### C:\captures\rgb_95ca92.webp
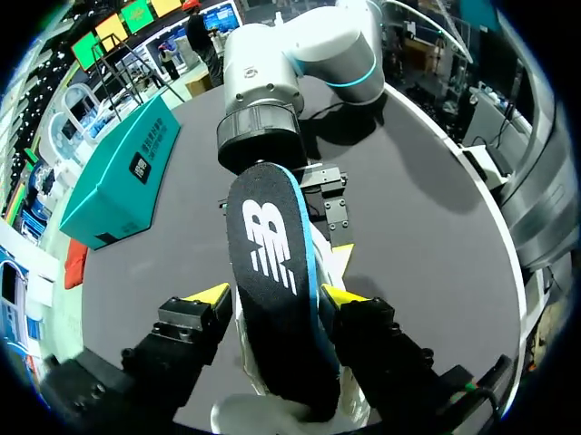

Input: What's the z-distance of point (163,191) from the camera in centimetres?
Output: 35.3
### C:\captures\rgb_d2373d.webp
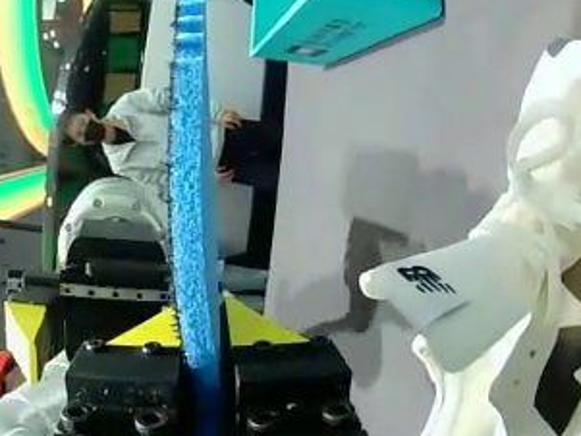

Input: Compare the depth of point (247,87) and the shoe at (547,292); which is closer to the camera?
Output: shoe at (547,292)
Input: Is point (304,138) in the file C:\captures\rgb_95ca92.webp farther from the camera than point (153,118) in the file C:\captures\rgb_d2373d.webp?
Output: no
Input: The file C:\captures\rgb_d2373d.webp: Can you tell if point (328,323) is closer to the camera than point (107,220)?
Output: no
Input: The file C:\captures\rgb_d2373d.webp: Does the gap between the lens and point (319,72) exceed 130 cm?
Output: no
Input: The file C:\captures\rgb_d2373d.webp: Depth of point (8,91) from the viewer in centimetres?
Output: 498.4
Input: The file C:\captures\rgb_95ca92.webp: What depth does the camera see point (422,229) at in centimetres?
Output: 20.6
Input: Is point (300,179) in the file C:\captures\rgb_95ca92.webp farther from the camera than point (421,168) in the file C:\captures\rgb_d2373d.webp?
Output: no
